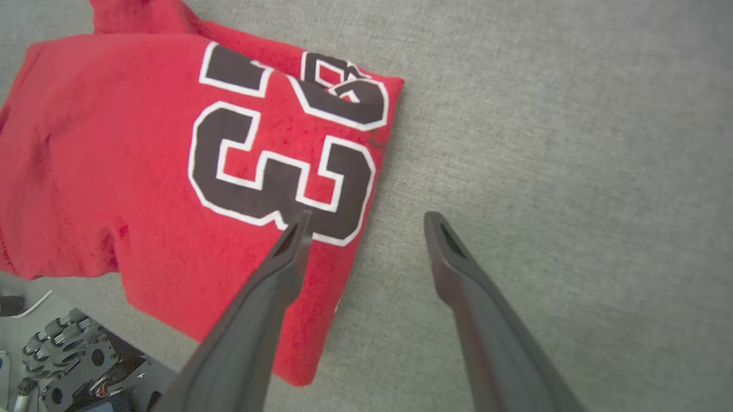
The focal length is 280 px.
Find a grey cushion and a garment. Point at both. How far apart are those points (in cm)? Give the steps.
Grey cushion: pixel (573, 142), depth: about 13.0 cm
Garment: pixel (114, 171), depth: about 13.0 cm
Difference in the image plane: about 21.8 cm
Depth difference = 13.0 - 13.0 = 0.0 cm
Straight-line distance = sqrt(difference in the image plane^2 + depth difference^2) = sqrt(21.8^2 + 0.0^2) = 21.8 cm
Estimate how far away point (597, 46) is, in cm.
13.4
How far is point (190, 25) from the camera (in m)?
0.15
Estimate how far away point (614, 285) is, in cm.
12.4
